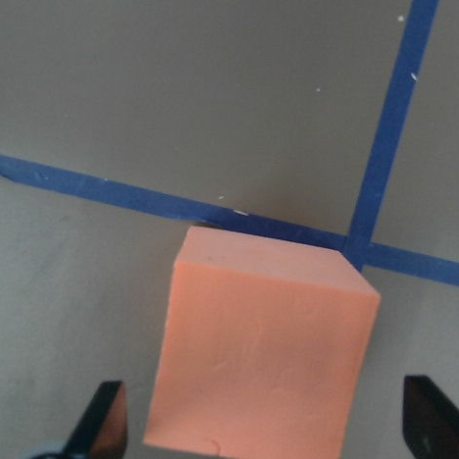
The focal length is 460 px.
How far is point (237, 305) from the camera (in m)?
0.132
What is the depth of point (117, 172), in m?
0.187
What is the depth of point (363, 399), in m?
0.201
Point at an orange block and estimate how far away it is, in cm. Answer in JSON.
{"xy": [270, 317], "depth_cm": 13.3}
